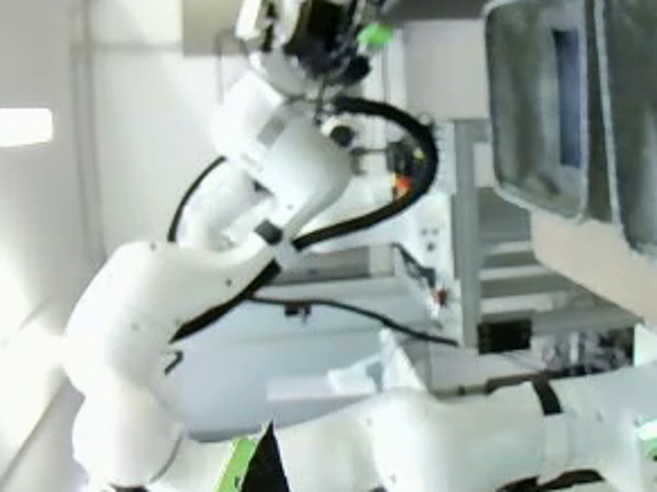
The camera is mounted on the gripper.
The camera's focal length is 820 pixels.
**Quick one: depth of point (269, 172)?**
0.97 meters

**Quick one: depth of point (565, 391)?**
0.93 meters

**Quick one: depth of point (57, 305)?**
4.63 meters

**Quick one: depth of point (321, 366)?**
3.09 meters

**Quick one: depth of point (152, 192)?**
5.92 meters

